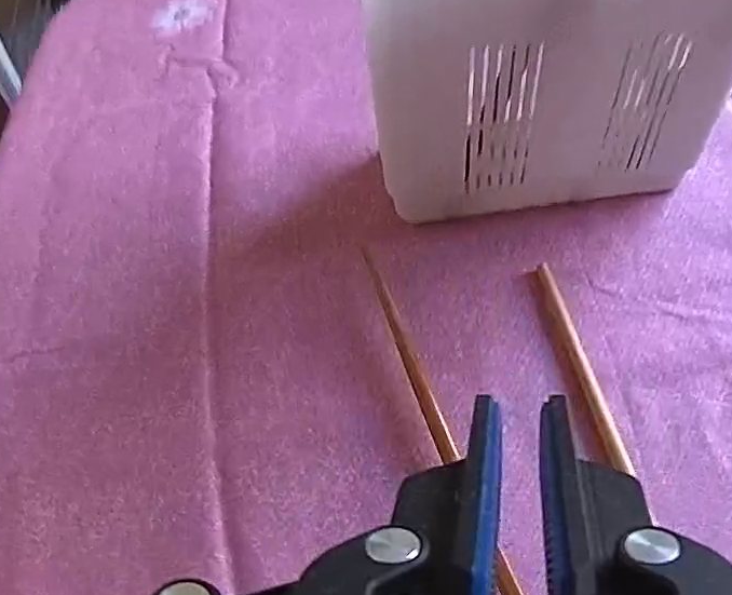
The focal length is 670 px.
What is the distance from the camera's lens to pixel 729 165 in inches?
10.86

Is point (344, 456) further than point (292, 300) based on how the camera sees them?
No

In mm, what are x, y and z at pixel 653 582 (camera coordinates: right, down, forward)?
(32, 35, 68)

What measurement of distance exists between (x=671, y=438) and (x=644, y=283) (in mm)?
67

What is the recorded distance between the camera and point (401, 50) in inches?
7.56

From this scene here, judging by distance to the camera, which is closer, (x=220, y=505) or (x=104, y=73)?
(x=220, y=505)

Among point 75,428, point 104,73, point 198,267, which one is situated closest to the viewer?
point 75,428

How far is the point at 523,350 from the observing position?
0.806ft

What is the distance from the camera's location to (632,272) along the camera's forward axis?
25.5 centimetres

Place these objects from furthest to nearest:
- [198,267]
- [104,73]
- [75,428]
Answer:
[104,73] > [198,267] > [75,428]

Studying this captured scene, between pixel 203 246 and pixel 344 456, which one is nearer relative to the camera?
pixel 344 456

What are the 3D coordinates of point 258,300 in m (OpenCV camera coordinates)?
(-0.044, 0.002, 0.270)

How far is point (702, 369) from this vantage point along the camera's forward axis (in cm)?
23.1

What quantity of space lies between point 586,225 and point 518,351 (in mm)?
67

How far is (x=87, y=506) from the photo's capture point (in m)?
0.235

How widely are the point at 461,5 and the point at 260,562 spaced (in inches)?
7.54

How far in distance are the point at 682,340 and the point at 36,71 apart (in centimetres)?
39.4

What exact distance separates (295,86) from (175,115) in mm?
65

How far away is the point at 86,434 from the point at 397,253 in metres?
0.149

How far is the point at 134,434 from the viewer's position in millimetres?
247

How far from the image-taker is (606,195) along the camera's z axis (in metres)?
0.270

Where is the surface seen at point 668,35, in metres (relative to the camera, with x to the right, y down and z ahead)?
(0.096, -0.086, 0.188)

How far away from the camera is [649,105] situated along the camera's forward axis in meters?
0.219
